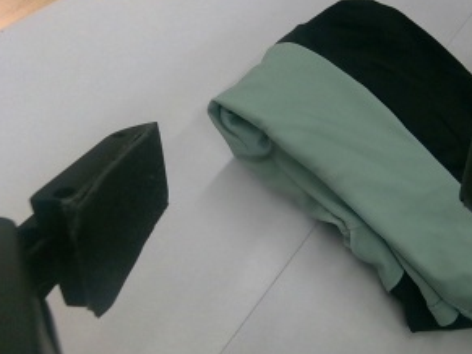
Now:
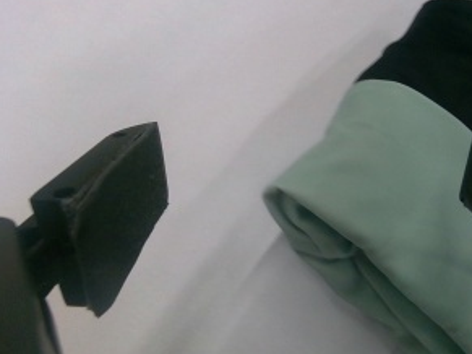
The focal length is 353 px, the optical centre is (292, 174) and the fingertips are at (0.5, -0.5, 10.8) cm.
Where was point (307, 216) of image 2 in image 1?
[237, 121]
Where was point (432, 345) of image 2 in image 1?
[318, 195]
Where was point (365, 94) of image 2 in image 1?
[279, 51]
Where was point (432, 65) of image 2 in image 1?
[324, 35]
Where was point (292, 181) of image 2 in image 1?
[228, 97]
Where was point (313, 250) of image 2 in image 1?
[244, 149]
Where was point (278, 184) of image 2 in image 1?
[217, 100]
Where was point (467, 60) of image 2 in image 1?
[347, 31]
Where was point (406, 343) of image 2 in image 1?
[308, 205]
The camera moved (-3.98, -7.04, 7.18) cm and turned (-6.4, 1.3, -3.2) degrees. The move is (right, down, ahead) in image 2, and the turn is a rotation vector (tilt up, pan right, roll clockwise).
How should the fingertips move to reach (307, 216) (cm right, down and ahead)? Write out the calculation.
In image 1: (237, 121)
Lens distortion: small
Corrected for the turn = (237, 121) rotated by (6.4, -1.3, 3.2) degrees = (232, 76)
Disparity in y = 76 - 216 = -140 px
Pixels from centre = 76 - 174 = -98 px
Depth = (focal length * move down - pixels from centre * move ahead) / disparity = (353 * (-7.04) - (-98) * 7.18) / (-140) = (-2485.12 - (-703.64)) / (-140) = -1781.48 / (-140) = 12.7 cm
Right of the camera = (x - centre x) * depth / focal length = (307 - 292) * 12.7 / 353 = 0.5 cm
Down from the camera = (y - centre y) * depth / focal length = (216 - 174) * 12.7 / 353 = 1.5 cm
Offset = (right, down, depth) - fingertips = (0.5, 1.5, 12.7) - (0.5, -0.5, 10.8) = (0.0, 2.0, 1.9) cm
If I closed now, would that point be between the fingertips? no
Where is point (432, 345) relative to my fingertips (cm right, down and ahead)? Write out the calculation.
In image 1: (318, 195)
Lens distortion: small
Corrected for the turn = (318, 195) rotated by (6.4, -1.3, 3.2) degrees = (310, 157)
Disparity in y = 157 - 345 = -188 px
Pixels from centre = 157 - 174 = -17 px
Depth = (focal length * move down - pixels from centre * move ahead) / disparity = (353 * (-7.04) - (-17) * 7.18) / (-188) = (-2485.12 - (-122.06)) / (-188) = -2363.06 / (-188) = 12.6 cm
Right of the camera = (x - centre x) * depth / focal length = (432 - 292) * 12.6 / 353 = 5.0 cm
Down from the camera = (y - centre y) * depth / focal length = (345 - 174) * 12.6 / 353 = 6.1 cm
Offset = (right, down, depth) - fingertips = (5.0, 6.1, 12.6) - (0.5, -0.5, 10.8) = (4.5, 6.6, 1.8) cm
If I closed now, would that point be between the fingertips? no
